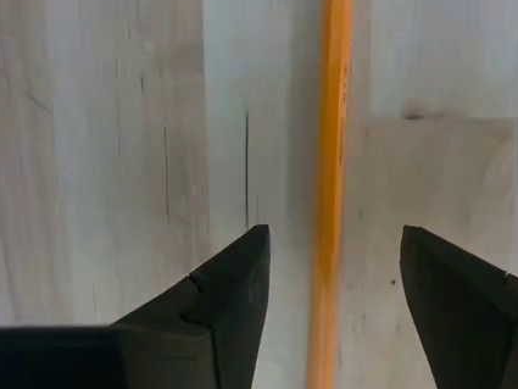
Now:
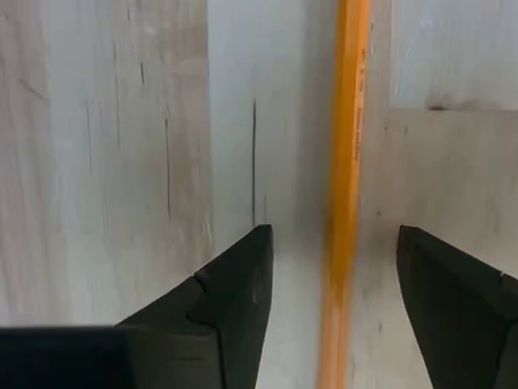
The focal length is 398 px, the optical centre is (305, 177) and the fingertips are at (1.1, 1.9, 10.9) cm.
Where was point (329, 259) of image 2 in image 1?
[318, 257]
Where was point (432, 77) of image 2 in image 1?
[406, 89]
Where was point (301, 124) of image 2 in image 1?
[290, 133]
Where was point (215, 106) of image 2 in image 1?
[211, 116]
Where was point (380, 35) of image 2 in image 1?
[361, 53]
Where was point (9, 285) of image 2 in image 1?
[12, 283]
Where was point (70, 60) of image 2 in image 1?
[73, 74]
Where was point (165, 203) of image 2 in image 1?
[163, 205]
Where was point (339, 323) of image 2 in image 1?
[326, 316]
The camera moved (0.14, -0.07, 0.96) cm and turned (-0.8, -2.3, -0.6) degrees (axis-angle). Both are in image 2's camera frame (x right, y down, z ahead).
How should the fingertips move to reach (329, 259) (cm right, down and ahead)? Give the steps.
In image 1: (318, 257)
Lens distortion: small
Without the rotation = (318, 257) rotated by (0.8, 2.3, 0.6) degrees = (333, 252)
Parallax in y = 252 − 259 = -7 px, too small to triangulate
Estimated depth ≈ 10.6 cm
Right of the camera = (x − centre x) × depth ÷ focal length = (329 − 305) × 10.6 ÷ 398 = 0.6 cm
Down from the camera = (y − centre y) × depth ÷ focal length = (259 − 177) × 10.6 ÷ 398 = 2.2 cm
Offset = (right, down, depth) − fingertips = (0.6, 2.2, 10.6) − (1.1, 1.9, 10.9) = (-0.5, 0.3, -0.3) cm
Between the fingers? yes
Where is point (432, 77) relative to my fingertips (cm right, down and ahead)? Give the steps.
In image 1: (406, 89)
Lens distortion: small
Without the rotation = (406, 89) rotated by (0.8, 2.3, 0.6) degrees = (425, 83)
Parallax in x = 425 − 432 = -7 px, too small to triangulate
Estimated depth ≈ 9.8 cm
Right of the camera = (x − centre x) × depth ÷ focal length = (432 − 305) × 9.8 ÷ 398 = 3.1 cm
Down from the camera = (y − centre y) × depth ÷ focal length = (77 − 177) × 9.8 ÷ 398 = -2.5 cm
Offset = (right, down, depth) − fingertips = (3.1, -2.5, 9.8) − (1.1, 1.9, 10.9) = (2.0, -4.4, -1.1) cm
Between the fingers? no
